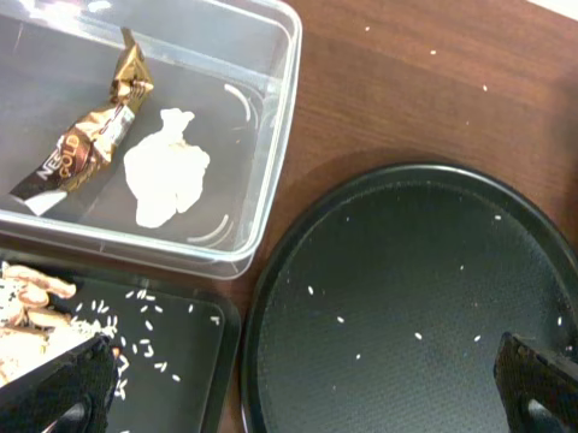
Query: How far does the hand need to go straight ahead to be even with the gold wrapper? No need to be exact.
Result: About 0.22 metres
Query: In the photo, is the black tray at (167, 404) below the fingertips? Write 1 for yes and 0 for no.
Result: 1
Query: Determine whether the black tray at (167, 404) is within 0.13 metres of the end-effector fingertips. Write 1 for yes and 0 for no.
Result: 0
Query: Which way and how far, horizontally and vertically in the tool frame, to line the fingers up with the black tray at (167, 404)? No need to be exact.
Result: Left: 0.11 metres and down: 0.19 metres
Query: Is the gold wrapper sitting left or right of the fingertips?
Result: Left
